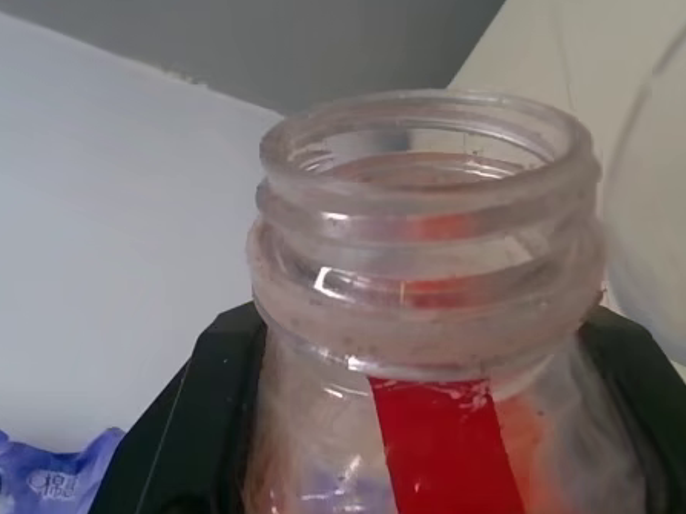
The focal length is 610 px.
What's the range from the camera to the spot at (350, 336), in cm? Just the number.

6.7

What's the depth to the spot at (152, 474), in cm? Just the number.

6.2

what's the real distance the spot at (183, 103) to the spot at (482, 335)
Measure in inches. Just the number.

31.0

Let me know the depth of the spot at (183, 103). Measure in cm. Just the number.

79.1

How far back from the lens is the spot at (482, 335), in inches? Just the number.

2.6

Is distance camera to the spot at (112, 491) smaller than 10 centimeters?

Yes

